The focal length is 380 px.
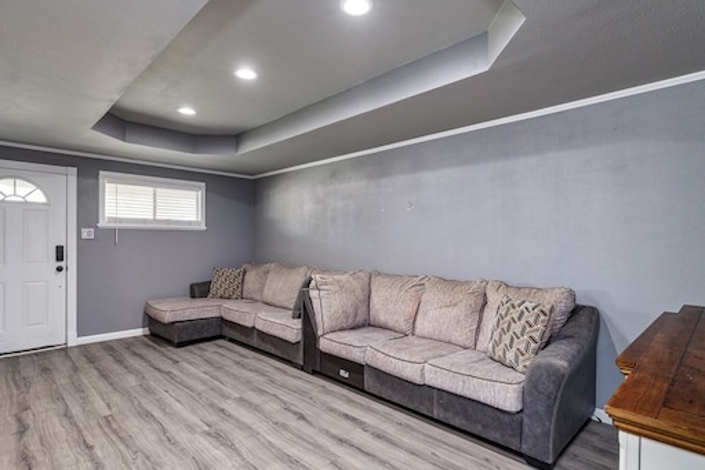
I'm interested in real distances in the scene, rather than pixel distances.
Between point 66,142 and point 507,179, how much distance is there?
4.65m

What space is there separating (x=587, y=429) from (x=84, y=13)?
150 inches

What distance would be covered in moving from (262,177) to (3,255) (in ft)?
10.8

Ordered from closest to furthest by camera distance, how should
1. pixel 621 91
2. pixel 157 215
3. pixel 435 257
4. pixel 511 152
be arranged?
1. pixel 621 91
2. pixel 511 152
3. pixel 435 257
4. pixel 157 215

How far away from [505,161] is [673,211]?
1.24 meters

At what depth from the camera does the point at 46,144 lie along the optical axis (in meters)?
4.42

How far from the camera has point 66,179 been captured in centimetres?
474

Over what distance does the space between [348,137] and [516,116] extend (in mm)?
1609

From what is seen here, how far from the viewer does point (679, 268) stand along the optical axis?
2.39 m

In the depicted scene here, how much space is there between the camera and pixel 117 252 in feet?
16.7

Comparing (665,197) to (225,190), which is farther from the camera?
(225,190)

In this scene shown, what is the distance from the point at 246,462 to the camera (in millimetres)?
2269

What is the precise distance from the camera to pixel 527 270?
3.11 m

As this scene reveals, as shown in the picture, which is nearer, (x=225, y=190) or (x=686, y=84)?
(x=686, y=84)

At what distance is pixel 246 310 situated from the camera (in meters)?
4.64

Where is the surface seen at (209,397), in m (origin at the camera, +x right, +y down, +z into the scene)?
(-1.20, 1.37, 3.20)

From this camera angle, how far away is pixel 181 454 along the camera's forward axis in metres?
2.37

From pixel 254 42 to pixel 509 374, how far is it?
106 inches

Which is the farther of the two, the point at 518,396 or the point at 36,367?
the point at 36,367

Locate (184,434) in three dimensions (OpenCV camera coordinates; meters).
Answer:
(-1.14, 1.36, 2.60)

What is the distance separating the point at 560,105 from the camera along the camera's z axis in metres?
2.91

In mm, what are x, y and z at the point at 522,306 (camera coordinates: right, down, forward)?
(1179, 497, 2588)

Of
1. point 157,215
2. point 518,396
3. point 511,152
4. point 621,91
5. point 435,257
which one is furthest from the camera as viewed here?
point 157,215
